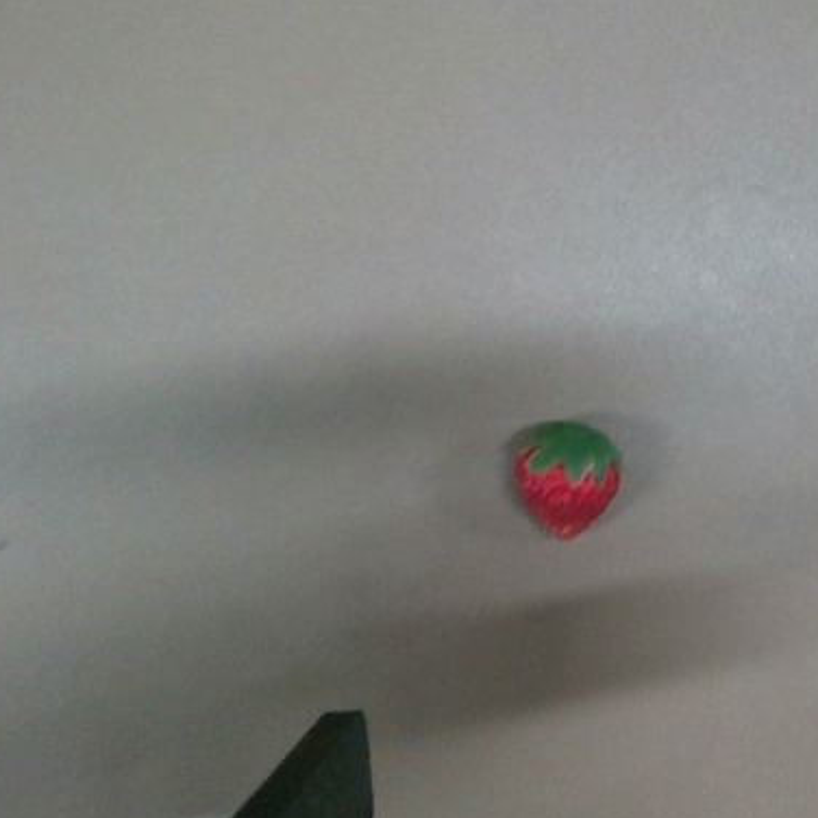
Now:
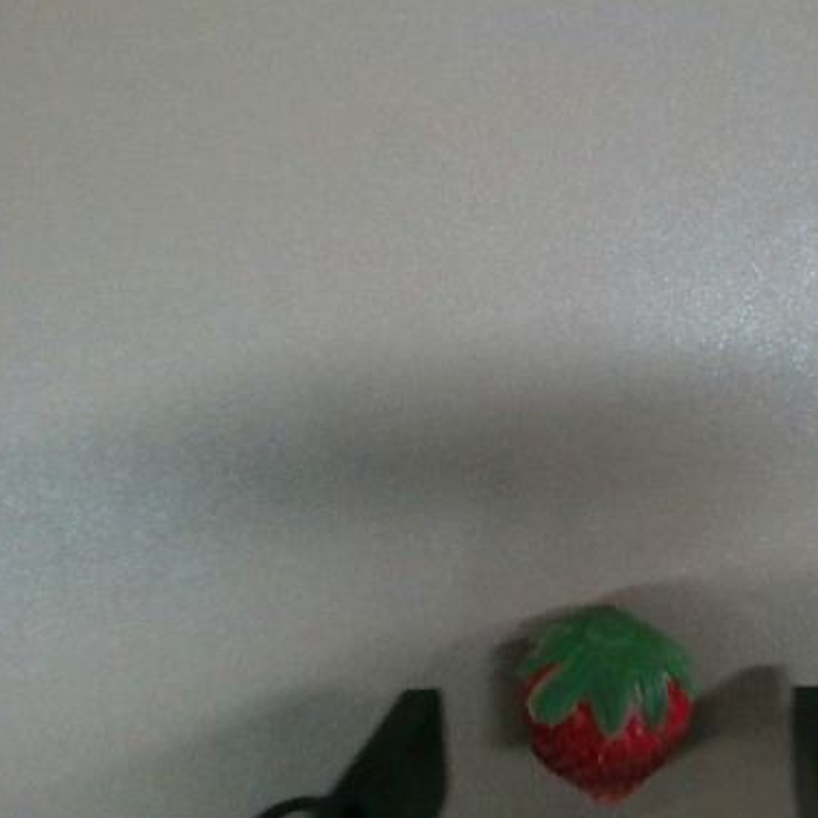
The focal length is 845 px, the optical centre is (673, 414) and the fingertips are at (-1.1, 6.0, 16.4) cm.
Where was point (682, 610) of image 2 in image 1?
[618, 428]
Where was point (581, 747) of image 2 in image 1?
[557, 488]
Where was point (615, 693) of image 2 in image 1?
[578, 461]
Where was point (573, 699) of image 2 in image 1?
[553, 461]
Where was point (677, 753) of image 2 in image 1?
[610, 512]
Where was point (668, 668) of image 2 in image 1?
[610, 454]
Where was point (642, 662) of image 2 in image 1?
[595, 447]
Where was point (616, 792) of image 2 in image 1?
[572, 530]
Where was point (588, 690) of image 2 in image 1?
[562, 458]
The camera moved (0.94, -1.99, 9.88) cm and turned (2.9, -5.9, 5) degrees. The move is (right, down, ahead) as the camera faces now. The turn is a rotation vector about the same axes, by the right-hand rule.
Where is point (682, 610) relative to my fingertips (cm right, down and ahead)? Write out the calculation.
Match in image 1: (618, 428)
Lens distortion: small
Corrected for the turn = (618, 428) rotated by (-2.9, 5.9, -5) degrees = (708, 472)
Disparity in y = 472 − 610 = -138 px
Pixels from centre = 472 − 414 = 58 px
Depth = (focal length × move down − pixels from centre × move ahead) / disparity = (845 × (-1.99) − 58 × 9.88) / (-138) = (-1681.55 − 573.04) / (-138) = -2254.59 / (-138) = 16.3 cm
Right of the camera = (x − centre x) × depth / focal length = (682 − 673) × 16.3 / 845 = 0.2 cm
Down from the camera = (y − centre y) × depth / focal length = (610 − 414) × 16.3 / 845 = 3.8 cm
From the fingertips = (right, down, depth) − fingertips = (0.2, 3.8, 16.3) − (-1.1, 6.0, 16.4) = (1.3, -2.2, -0.1) cm
Between the fingers? no
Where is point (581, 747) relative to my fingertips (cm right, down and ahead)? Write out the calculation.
Match in image 1: (557, 488)
Lens distortion: small
Corrected for the turn = (557, 488) rotated by (-2.9, 5.9, -5) degrees = (653, 537)
Disparity in y = 537 − 747 = -210 px
Pixels from centre = 537 − 414 = 123 px
Depth = (focal length × move down − pixels from centre × move ahead) / disparity = (845 × (-1.99) − 123 × 9.88) / (-210) = (-1681.55 − 1215.24) / (-210) = -2896.79 / (-210) = 13.8 cm
Right of the camera = (x − centre x) × depth / focal length = (581 − 673) × 13.8 / 845 = -1.5 cm
Down from the camera = (y − centre y) × depth / focal length = (747 − 414) × 13.8 / 845 = 5.4 cm
From the fingertips = (right, down, depth) − fingertips = (-1.5, 5.4, 13.8) − (-1.1, 6.0, 16.4) = (-0.4, -0.6, -2.6) cm
Between the fingers? yes
